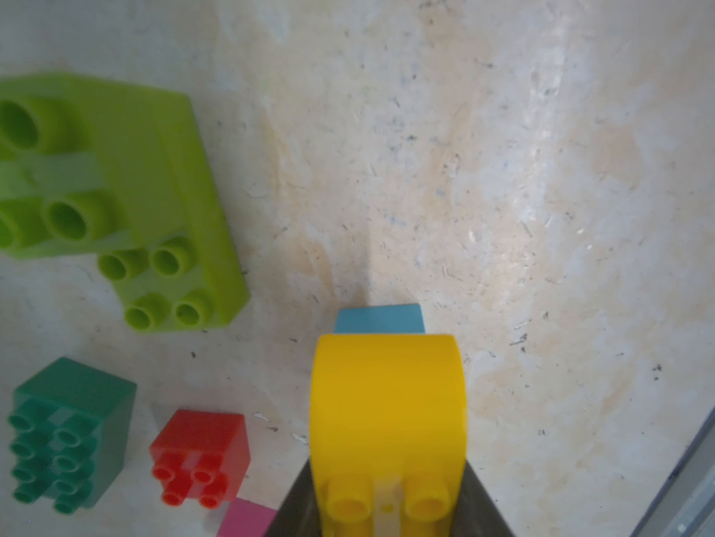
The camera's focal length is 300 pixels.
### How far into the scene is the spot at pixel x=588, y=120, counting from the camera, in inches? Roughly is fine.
3in

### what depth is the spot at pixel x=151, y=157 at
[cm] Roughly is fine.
8cm

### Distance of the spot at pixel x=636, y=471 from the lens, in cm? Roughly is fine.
14cm

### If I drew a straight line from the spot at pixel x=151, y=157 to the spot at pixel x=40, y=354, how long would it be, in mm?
114mm

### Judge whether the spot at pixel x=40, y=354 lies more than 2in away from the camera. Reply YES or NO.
YES

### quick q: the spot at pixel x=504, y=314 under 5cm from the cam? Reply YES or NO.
NO

